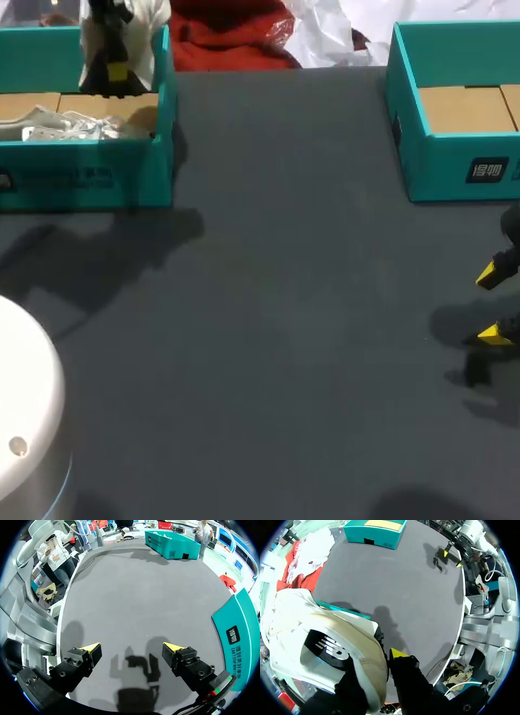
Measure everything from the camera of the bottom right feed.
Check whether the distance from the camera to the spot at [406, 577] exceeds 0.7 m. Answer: no
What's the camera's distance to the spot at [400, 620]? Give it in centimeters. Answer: About 40.2 cm.
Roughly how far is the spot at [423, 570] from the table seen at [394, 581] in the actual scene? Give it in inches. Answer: I'd say 7.9 in.
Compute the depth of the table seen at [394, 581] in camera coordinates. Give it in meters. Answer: Looks like 0.390 m.
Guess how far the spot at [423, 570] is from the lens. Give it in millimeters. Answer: The camera is 407 mm from the spot at [423, 570].
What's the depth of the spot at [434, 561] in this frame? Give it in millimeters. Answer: Roughly 415 mm.
